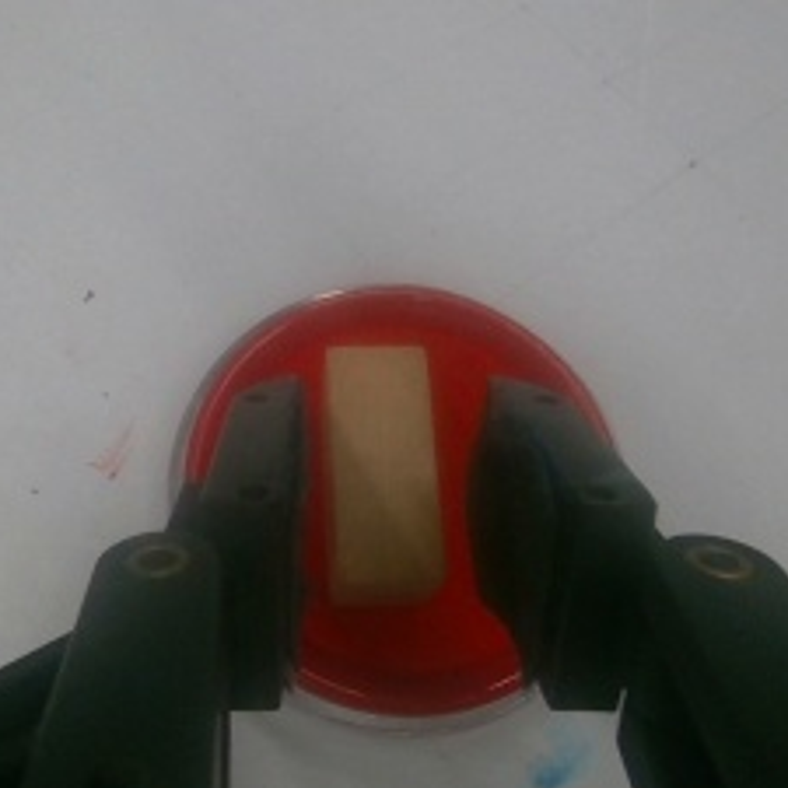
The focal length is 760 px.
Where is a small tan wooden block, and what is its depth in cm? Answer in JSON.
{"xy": [386, 569], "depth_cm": 9.6}
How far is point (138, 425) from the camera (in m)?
0.15
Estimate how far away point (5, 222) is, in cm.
16.1
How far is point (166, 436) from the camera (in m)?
0.15
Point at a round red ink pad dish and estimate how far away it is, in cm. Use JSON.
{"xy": [411, 663], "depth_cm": 12.0}
